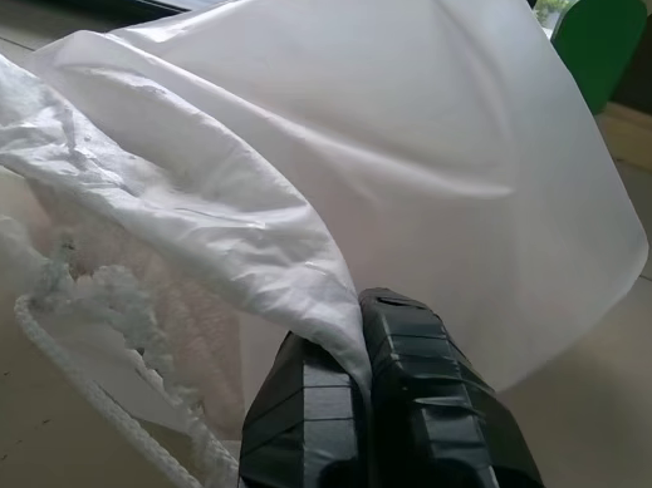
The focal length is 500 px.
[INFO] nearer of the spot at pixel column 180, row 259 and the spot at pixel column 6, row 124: The spot at pixel column 180, row 259.
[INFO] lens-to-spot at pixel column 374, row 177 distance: 136 millimeters.
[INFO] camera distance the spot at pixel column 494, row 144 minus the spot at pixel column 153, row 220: 67 millimeters.
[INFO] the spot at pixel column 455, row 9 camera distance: 160 millimeters.
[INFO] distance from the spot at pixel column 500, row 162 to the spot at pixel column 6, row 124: 130 millimeters.
